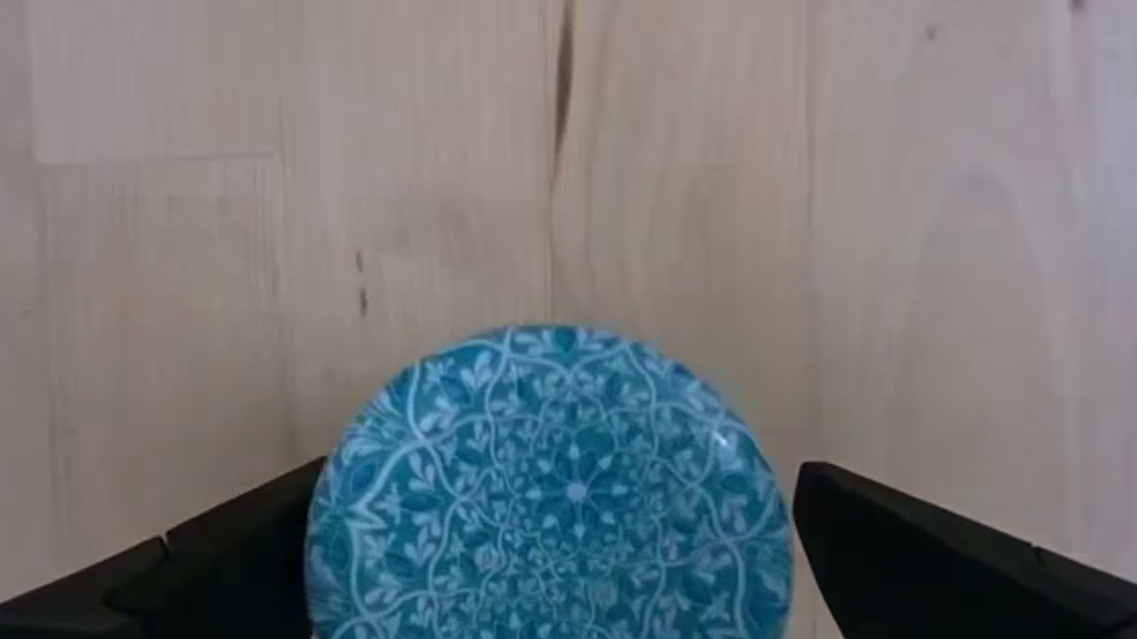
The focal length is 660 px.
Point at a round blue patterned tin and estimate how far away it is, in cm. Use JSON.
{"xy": [550, 556], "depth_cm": 8.6}
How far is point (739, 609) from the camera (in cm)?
8.6
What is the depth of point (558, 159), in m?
0.124
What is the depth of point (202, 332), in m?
0.127
